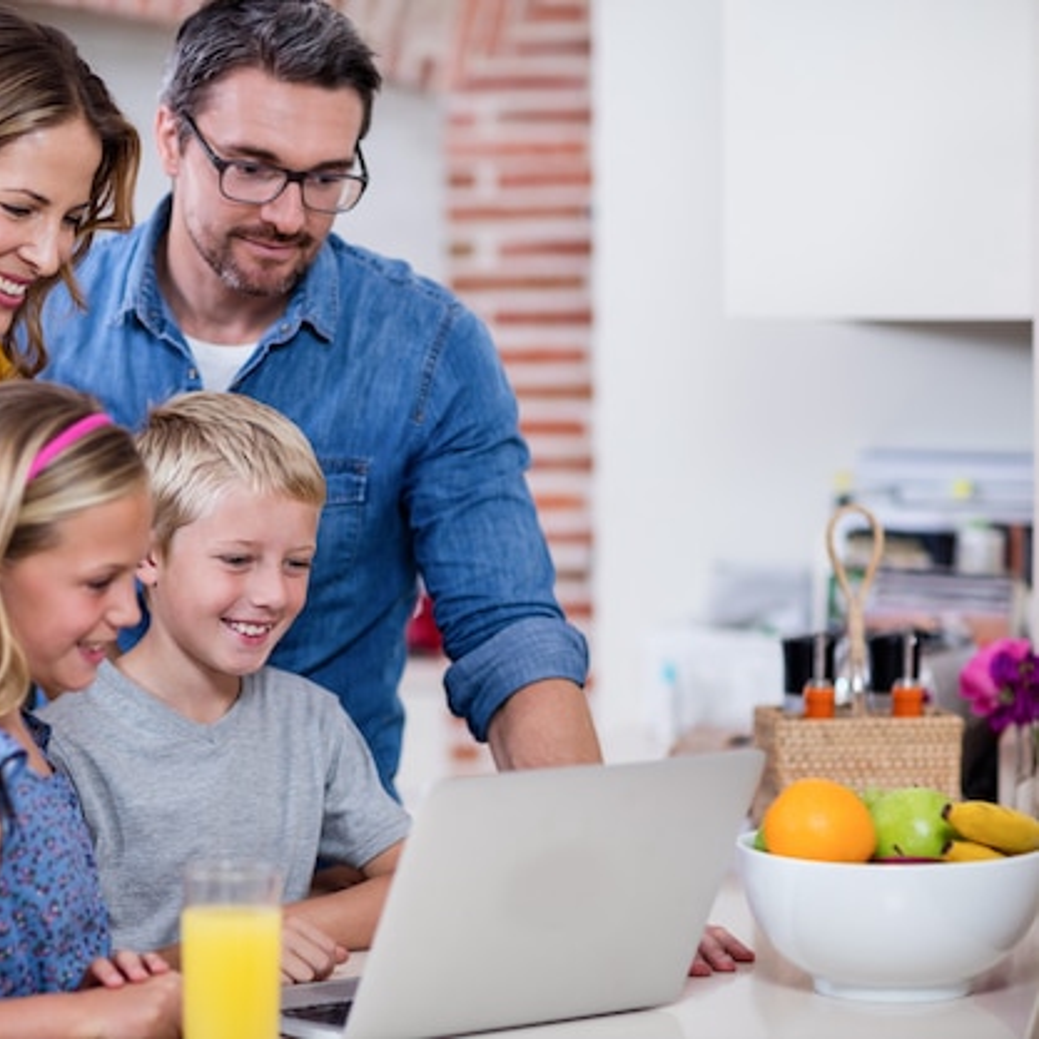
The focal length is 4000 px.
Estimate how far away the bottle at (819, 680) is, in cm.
408.8
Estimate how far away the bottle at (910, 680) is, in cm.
406.9
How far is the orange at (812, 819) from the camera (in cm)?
329.7
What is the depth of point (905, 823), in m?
3.307
